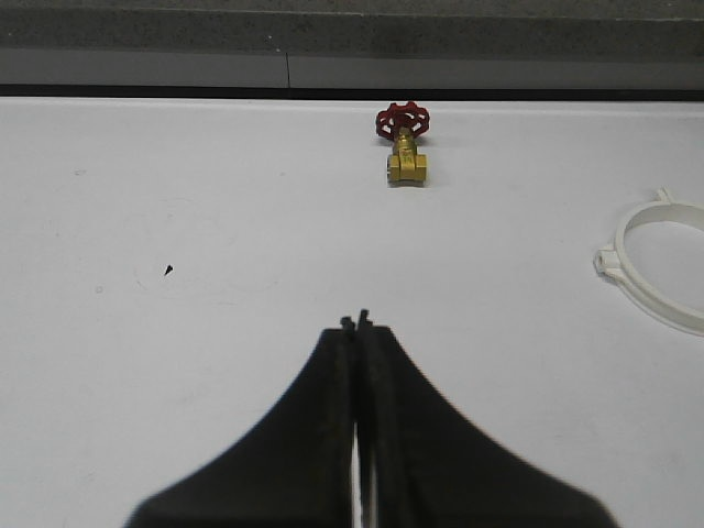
Given the point at (295,195) and the point at (273,344), the farther one from the lens is the point at (295,195).
